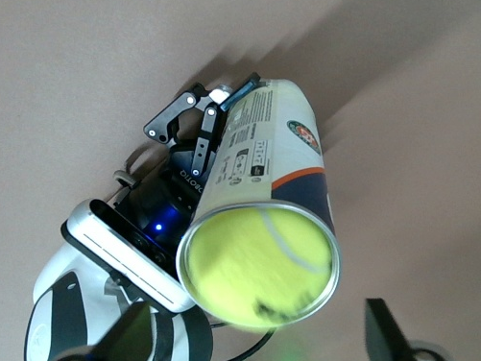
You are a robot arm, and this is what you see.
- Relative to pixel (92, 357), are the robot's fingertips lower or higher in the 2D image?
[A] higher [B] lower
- [A] higher
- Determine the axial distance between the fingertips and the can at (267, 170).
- 1.3 centimetres.
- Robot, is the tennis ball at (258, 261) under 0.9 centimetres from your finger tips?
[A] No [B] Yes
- [A] No
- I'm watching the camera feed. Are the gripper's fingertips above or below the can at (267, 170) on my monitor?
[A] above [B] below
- [B] below
